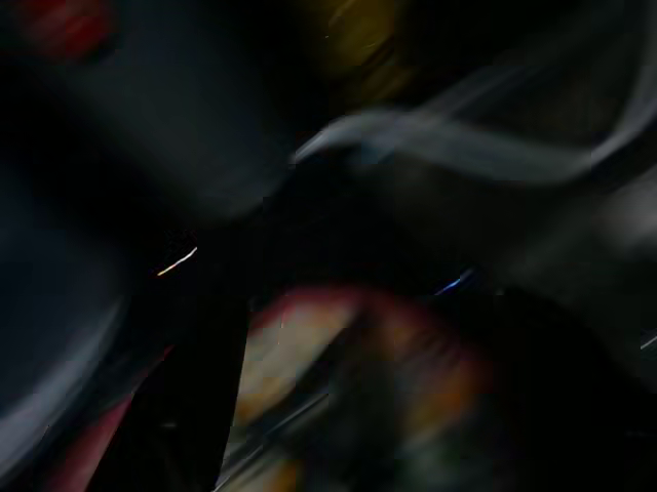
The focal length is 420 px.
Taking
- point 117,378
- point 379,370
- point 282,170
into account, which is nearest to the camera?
point 379,370

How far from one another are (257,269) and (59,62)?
16.3cm

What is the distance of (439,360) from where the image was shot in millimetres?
165

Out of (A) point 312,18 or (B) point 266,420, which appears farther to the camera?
(A) point 312,18

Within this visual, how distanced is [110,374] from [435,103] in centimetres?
31.8

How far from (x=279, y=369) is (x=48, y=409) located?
0.567 feet

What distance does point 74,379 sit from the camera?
0.27 m

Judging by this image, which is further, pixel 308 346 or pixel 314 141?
pixel 314 141

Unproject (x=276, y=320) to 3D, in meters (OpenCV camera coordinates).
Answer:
(-0.030, 0.040, 0.214)

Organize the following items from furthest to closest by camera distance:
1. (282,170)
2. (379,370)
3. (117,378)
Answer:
(282,170) → (117,378) → (379,370)

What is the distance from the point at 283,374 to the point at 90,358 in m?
0.16

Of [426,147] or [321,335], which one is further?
[426,147]

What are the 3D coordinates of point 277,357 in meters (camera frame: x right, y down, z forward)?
(-0.028, 0.055, 0.199)

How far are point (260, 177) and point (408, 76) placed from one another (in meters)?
0.16

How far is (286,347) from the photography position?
0.20m

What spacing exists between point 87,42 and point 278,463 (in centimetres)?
23.7

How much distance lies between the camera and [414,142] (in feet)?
1.15

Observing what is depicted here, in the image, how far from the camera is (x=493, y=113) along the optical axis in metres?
0.36

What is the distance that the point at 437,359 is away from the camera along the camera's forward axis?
0.17 metres

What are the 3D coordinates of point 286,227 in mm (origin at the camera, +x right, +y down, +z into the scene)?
(-34, -10, 292)

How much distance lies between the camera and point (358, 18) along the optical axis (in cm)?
34.7

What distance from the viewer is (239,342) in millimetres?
95

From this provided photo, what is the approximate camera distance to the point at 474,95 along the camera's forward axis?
356 mm
